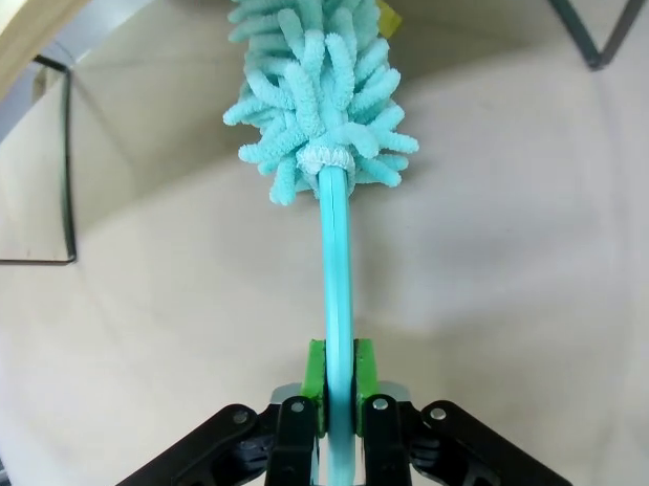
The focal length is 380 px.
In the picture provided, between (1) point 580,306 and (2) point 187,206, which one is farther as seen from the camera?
(2) point 187,206

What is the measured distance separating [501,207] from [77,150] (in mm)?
337

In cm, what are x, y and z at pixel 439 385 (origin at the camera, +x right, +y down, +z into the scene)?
(6.0, 7.4, 18.0)

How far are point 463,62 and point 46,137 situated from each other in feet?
1.261

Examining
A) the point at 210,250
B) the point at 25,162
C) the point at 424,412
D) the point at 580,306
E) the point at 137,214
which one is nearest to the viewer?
the point at 424,412

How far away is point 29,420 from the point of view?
12.53 inches

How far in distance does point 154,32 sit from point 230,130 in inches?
5.38

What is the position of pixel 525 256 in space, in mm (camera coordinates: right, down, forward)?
(99, 6, 169)

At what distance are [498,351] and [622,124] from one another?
0.459 feet

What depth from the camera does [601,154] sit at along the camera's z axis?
0.155m

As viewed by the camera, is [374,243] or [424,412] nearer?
[424,412]

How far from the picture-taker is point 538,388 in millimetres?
163

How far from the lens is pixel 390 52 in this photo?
0.194 meters

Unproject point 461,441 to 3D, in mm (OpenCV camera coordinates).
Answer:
(36, 52, 85)

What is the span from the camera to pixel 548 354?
0.533ft

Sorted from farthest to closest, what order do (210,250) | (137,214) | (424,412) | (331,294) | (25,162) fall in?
(25,162), (137,214), (210,250), (331,294), (424,412)

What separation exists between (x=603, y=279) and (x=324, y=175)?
0.487ft

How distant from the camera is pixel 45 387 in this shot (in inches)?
11.77

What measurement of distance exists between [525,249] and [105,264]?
28.7 centimetres

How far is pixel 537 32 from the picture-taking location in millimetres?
165

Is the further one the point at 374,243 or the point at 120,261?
the point at 120,261

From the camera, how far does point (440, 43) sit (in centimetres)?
18.4

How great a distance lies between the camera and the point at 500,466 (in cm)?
7.4
